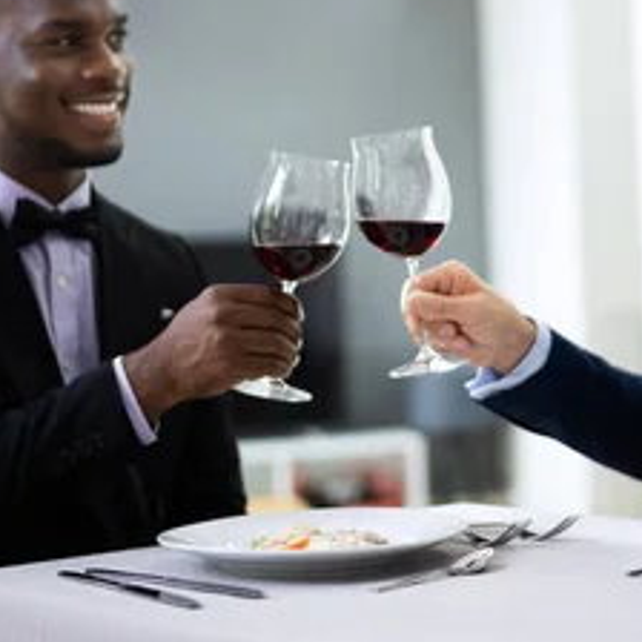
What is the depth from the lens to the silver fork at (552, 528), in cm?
164.8
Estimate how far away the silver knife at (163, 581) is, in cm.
142.7
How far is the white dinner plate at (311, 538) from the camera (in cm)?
154.5
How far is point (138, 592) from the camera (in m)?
1.391
